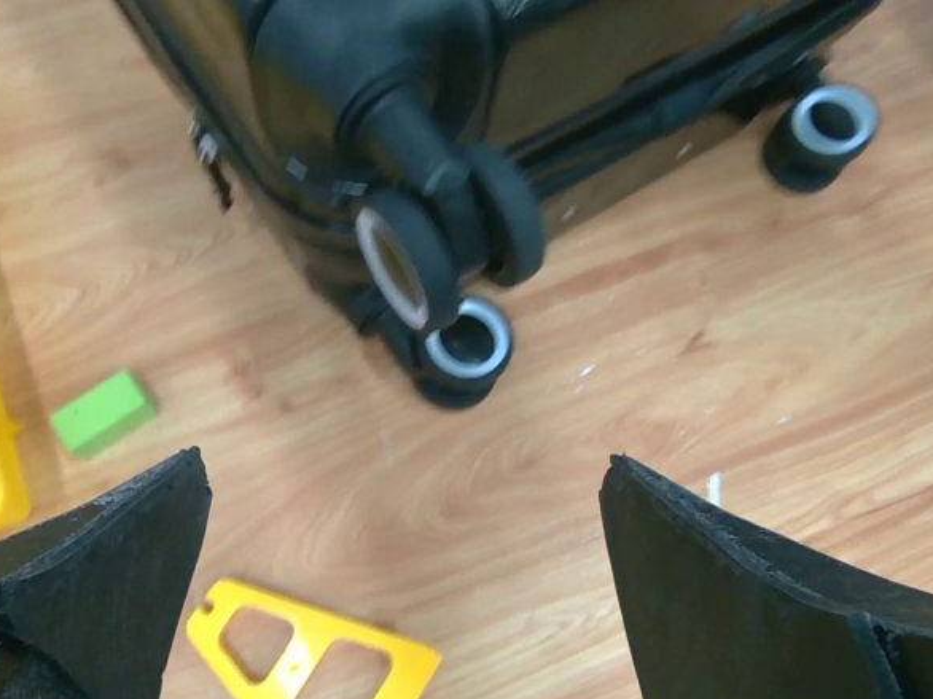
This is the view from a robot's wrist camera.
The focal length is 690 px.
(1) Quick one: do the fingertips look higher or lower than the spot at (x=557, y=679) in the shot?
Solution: higher
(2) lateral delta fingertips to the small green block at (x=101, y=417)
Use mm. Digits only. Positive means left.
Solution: 172
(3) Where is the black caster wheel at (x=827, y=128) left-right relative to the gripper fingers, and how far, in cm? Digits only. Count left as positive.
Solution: -26.9
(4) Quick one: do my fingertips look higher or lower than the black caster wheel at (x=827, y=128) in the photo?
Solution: lower
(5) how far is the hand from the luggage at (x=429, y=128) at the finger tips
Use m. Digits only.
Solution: 0.127
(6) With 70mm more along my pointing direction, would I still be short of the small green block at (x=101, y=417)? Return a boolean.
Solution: true
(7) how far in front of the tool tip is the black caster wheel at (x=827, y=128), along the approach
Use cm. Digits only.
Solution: 32.8
